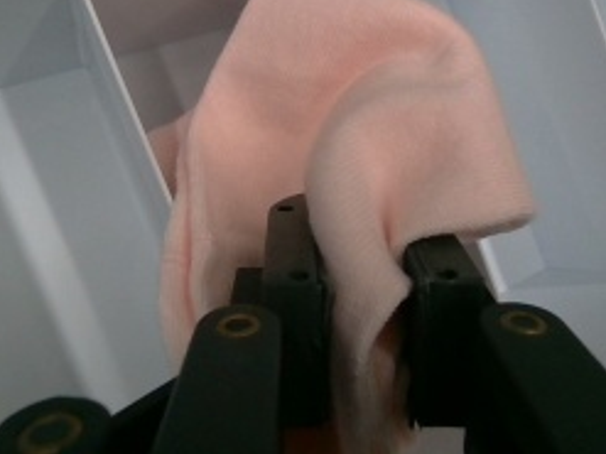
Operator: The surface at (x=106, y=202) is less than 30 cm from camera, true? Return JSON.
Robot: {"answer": true}
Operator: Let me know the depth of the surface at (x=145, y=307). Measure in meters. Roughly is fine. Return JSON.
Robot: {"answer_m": 0.14}
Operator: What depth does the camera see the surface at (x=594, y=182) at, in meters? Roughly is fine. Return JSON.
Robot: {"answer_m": 0.16}
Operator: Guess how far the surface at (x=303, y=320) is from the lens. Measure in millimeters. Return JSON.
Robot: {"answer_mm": 74}
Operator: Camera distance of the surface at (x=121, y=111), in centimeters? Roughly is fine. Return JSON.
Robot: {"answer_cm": 11}
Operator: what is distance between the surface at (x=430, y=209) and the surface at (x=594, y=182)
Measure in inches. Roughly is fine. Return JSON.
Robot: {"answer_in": 4}
